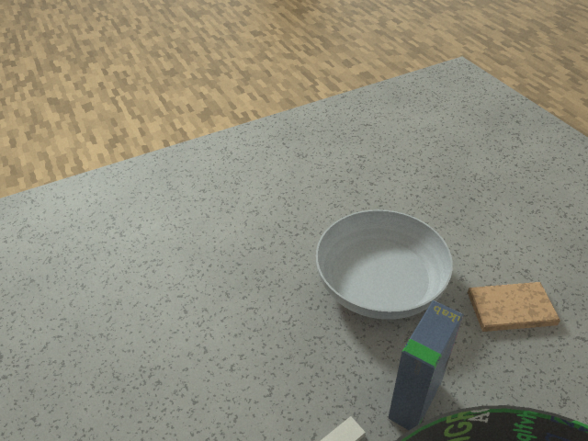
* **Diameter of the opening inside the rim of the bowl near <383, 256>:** 3.6 inches
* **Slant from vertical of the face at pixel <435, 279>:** 49 degrees
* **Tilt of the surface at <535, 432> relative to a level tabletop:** 81 degrees
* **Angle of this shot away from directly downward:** 45 degrees
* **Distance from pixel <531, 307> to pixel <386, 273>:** 4.0 inches
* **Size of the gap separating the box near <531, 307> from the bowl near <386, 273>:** 0.8 inches
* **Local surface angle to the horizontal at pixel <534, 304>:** 0 degrees
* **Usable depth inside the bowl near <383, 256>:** 0.8 inches
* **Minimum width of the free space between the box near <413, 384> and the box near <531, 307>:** 2.0 inches
